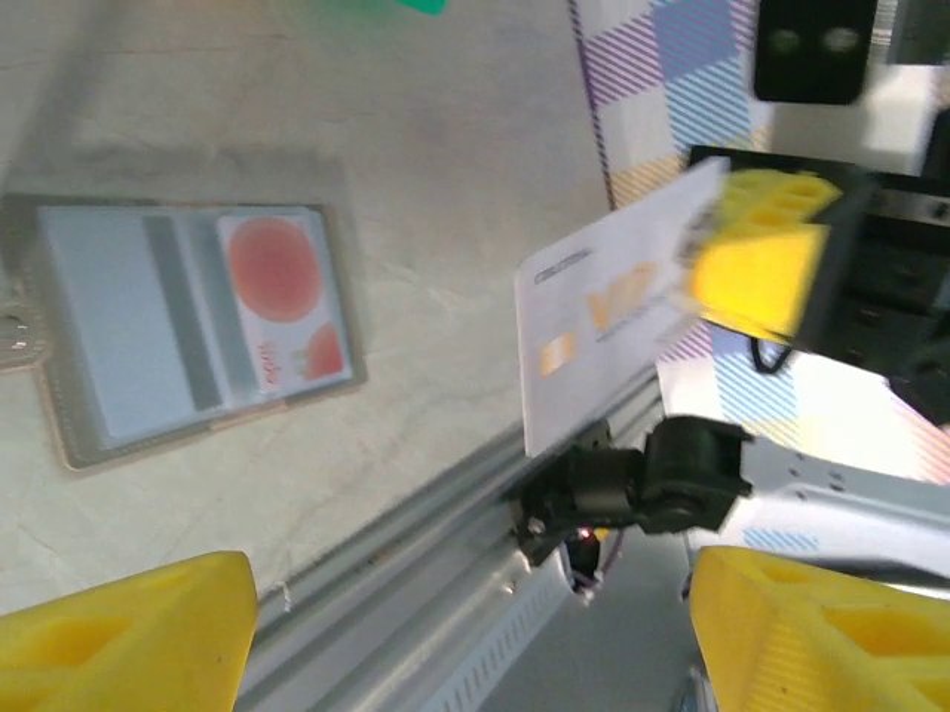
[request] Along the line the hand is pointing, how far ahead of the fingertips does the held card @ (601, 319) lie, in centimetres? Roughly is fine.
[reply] 7 centimetres
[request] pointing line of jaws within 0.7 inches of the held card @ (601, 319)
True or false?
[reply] False
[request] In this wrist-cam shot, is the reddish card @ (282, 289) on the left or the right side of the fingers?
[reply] Left
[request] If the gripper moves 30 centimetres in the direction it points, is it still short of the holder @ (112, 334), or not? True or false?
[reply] False
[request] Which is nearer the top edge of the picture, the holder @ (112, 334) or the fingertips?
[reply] The holder @ (112, 334)
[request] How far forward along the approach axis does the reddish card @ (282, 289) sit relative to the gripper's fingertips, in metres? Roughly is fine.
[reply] 0.21 metres
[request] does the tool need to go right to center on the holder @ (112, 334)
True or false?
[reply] False
